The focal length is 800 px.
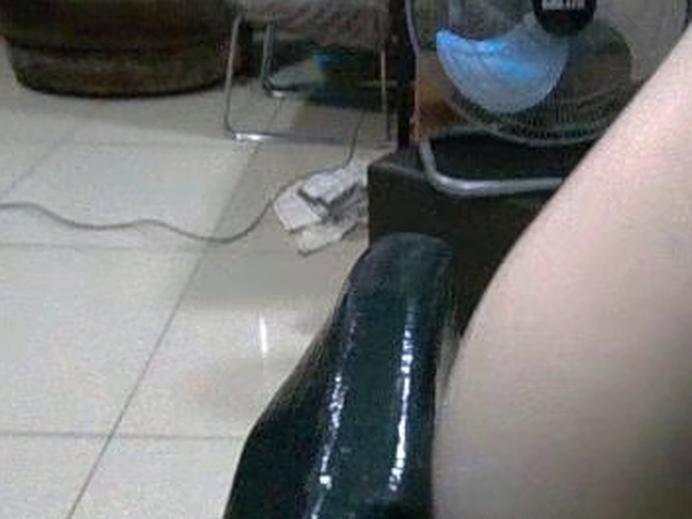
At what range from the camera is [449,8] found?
1.040 meters

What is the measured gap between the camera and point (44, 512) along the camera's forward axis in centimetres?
105.4

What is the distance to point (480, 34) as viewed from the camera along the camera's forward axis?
1.042 m

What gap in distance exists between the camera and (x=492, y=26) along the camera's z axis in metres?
1.034

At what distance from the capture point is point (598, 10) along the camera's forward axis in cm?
100.5

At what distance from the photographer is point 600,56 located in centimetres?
103.6

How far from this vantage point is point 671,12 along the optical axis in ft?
3.302

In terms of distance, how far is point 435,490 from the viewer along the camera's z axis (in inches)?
2.62
